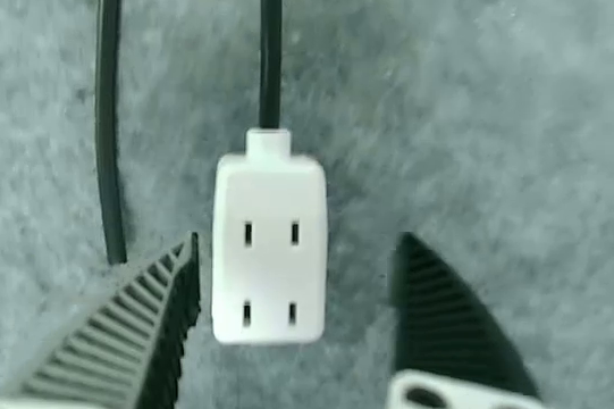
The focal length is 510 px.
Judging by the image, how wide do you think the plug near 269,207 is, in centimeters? Something like 2.9 centimeters.
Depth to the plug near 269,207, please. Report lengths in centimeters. 12.7 centimeters.
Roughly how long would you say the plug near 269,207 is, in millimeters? 54 millimeters end to end.
